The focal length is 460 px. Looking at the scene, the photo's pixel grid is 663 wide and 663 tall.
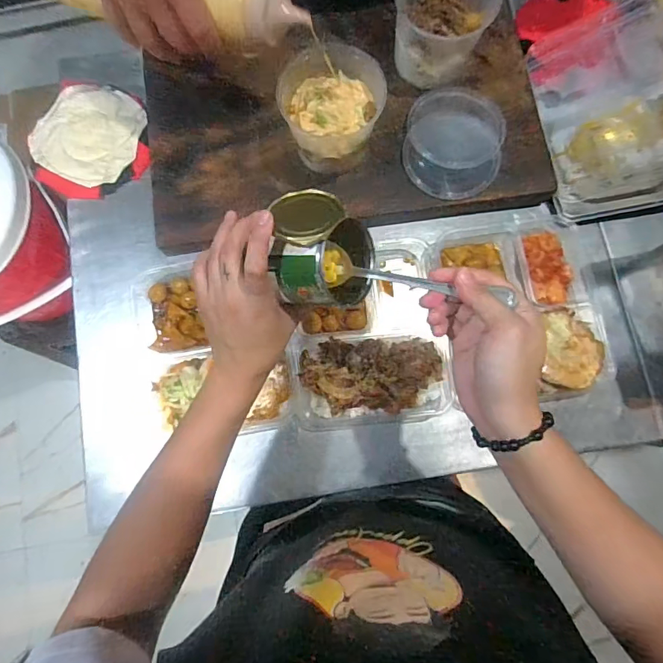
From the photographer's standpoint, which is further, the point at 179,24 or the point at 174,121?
the point at 174,121

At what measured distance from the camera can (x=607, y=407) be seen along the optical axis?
23.51 inches

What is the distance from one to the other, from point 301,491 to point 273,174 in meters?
0.394

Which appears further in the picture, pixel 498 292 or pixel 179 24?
pixel 179 24

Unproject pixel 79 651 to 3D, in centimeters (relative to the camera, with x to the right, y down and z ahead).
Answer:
(-15.4, 19.4, 28.8)

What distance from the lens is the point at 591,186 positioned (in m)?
0.604

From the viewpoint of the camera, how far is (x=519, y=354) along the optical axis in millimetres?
316

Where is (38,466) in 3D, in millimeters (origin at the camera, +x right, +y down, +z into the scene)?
(-886, 403, 1387)

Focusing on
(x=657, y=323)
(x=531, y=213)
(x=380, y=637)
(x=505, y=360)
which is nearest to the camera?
(x=380, y=637)

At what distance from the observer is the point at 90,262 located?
0.601 metres

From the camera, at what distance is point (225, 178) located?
1.921ft

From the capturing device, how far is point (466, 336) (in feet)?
1.222

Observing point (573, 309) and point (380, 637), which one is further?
point (573, 309)

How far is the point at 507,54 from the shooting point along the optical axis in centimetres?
58.9

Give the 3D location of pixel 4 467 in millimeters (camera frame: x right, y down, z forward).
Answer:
(-980, 404, 1373)

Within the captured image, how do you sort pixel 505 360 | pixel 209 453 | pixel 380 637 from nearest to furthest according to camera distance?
pixel 380 637 → pixel 505 360 → pixel 209 453

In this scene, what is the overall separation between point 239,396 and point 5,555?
1408 millimetres

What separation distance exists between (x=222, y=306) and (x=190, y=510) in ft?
0.547

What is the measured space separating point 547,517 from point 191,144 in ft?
1.807

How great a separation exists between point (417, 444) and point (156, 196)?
0.446 metres

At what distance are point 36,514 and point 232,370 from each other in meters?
1.350

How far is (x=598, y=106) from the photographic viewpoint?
1.959 feet

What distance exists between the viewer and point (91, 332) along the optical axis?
1.922ft
